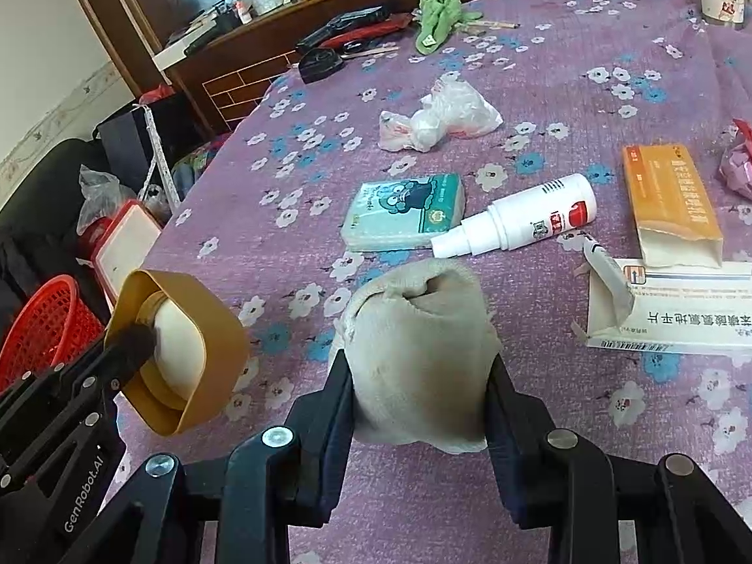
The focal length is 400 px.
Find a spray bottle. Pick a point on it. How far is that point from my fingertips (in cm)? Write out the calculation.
Where the fingertips would meet: pixel (418, 368), depth ≈ 12.9 cm
Spray bottle: pixel (520, 214), depth ≈ 21.2 cm
Ahead = object depth - fingertip depth = 21.2 - 12.9 = 8.3 cm
Right of the fingertips ≈ 5.6 cm
Down from the fingertips ≈ -6.0 cm
Distance = sqrt(ahead^2 + right^2 + down^2) = sqrt(8.3^2 + 5.6^2 + (-6.0)^2) = 11.7 cm
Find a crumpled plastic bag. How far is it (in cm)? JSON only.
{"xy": [441, 117], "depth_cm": 29.6}
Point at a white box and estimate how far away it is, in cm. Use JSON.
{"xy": [696, 310], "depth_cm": 15.4}
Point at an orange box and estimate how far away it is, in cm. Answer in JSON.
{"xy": [670, 205], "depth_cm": 17.2}
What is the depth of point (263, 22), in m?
0.82
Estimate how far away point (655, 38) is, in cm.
36.8
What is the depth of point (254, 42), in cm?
87.7
